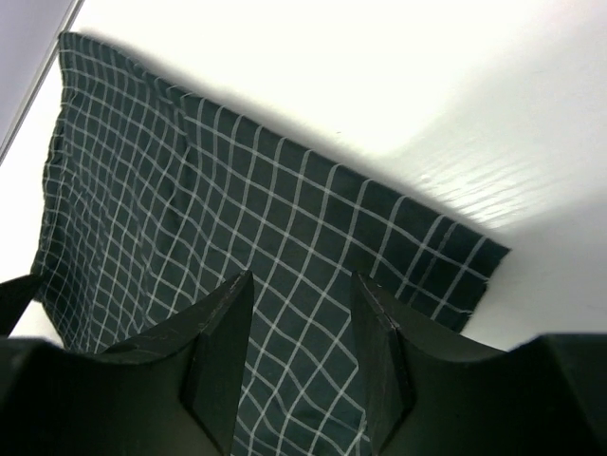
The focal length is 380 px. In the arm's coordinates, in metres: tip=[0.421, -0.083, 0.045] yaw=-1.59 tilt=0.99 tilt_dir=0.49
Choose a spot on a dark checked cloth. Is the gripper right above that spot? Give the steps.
Dark checked cloth: pixel (174, 195)
Going straight down, the gripper lands at: (349, 267)
Error right in the image ≈ -0.139 m
Error up in the image ≈ 0.039 m
Image right, in the arm's axes = (cos(yaw), sin(yaw)) = (cos(-1.59), sin(-1.59)) = (-0.019, -1.000)
Image up, in the arm's axes = (-sin(yaw), cos(yaw)) = (1.000, -0.019)
Move = error right × image right + error up × image up = -0.139 × (-0.019, -1.000) + 0.039 × (1.000, -0.019) = (0.042, 0.138) m
New position = tip + move = (0.421, -0.083) + (0.042, 0.138) = (0.463, 0.055) m
Length of the move = √(0.042² + 0.138²) = 0.144 m
Lined up (within 0.02 m)? 0.144 ≥ 0.02, so no
